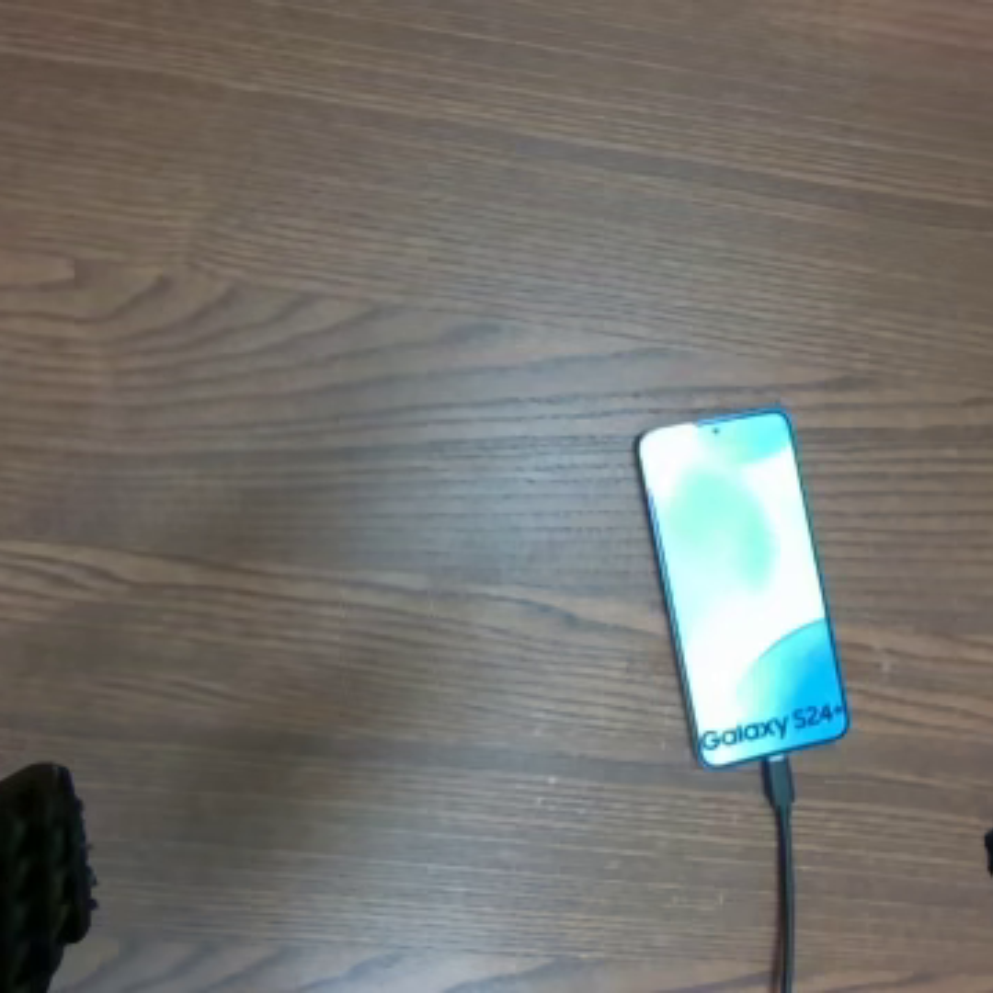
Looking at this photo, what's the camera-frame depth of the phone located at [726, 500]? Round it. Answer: In camera coordinates, the phone located at [726, 500] has a depth of 41 centimeters.
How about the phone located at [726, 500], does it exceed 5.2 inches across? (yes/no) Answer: No.
